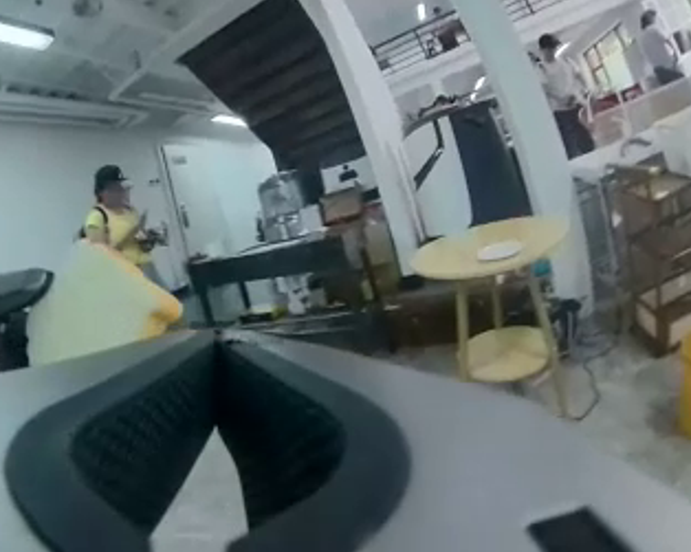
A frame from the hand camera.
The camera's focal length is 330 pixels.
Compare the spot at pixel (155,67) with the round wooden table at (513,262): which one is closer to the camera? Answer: The round wooden table at (513,262).
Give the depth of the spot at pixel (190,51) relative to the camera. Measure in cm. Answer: ~233.1 cm.
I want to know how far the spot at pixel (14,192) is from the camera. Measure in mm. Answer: ~1937 mm.
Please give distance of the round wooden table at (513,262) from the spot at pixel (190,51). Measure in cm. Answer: ~298.4 cm.
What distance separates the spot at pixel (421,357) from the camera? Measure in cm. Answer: ~213.9 cm.
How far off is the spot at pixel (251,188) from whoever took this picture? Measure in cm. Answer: ~546.3 cm.
